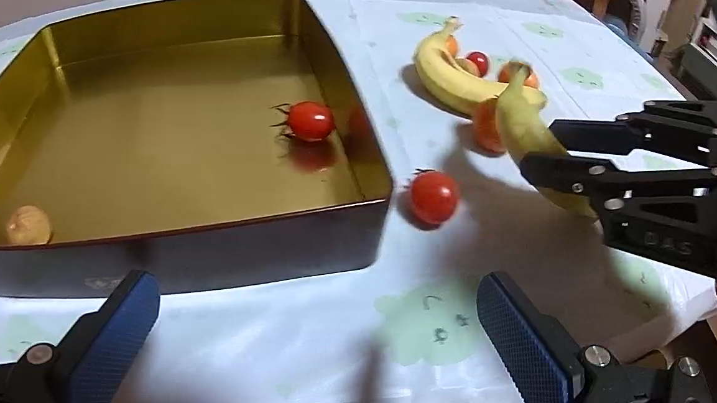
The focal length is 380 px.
(1) How much jaw opening does the tomato require?
Solution: 3.3 centimeters
(2) Order the tomato and the small pale fruit by distance to the camera: which is closest?
Solution: the small pale fruit
(3) How far does the gold-lined tin lie from the point of view of this shot?
Solution: 25.0 centimeters
